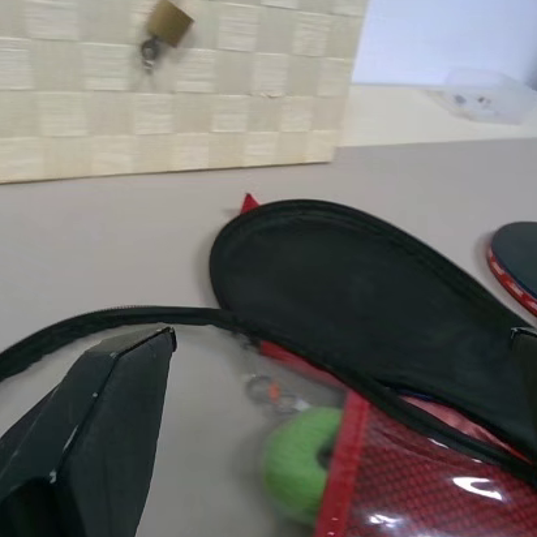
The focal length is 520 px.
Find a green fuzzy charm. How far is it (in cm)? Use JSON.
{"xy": [295, 475], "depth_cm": 20.3}
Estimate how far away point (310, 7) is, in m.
0.365
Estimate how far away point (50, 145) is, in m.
0.360
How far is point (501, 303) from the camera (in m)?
0.341
